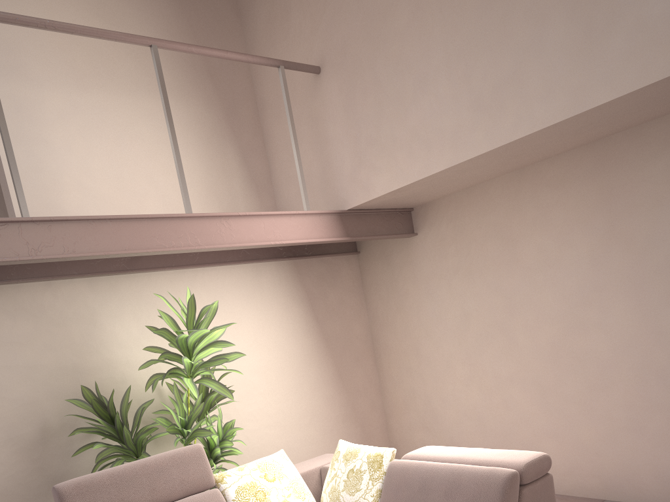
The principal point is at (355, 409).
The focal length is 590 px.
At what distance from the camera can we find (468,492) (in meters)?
2.72

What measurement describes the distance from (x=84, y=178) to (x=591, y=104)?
3053 millimetres

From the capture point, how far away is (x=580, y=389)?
3.91m

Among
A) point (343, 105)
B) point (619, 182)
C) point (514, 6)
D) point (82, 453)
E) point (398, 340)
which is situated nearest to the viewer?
point (514, 6)

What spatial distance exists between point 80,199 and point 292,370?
74.4 inches

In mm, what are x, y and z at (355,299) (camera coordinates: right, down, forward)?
(4, -967, 5196)

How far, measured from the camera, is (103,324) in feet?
12.6

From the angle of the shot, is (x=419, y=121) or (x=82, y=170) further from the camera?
(x=82, y=170)

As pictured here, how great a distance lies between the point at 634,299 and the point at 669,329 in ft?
0.88

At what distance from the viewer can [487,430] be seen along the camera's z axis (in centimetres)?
457

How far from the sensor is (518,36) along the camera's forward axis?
298cm

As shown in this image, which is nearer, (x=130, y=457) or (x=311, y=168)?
(x=130, y=457)

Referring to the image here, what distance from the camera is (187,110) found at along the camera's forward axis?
4303 millimetres

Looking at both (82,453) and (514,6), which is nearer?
(514,6)

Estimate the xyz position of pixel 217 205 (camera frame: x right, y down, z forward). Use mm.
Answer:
(-1033, -1531, 4452)

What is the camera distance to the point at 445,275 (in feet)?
14.8

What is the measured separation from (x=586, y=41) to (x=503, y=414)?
2.42 m

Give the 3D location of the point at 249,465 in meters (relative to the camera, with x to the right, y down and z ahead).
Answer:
(-0.61, 0.32, 3.42)

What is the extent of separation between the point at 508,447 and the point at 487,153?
2.10m

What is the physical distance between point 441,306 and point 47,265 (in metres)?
2.74

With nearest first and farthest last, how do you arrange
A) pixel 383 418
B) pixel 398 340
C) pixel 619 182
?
pixel 619 182 → pixel 398 340 → pixel 383 418

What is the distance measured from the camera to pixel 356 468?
130 inches

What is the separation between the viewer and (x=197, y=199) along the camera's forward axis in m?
4.35
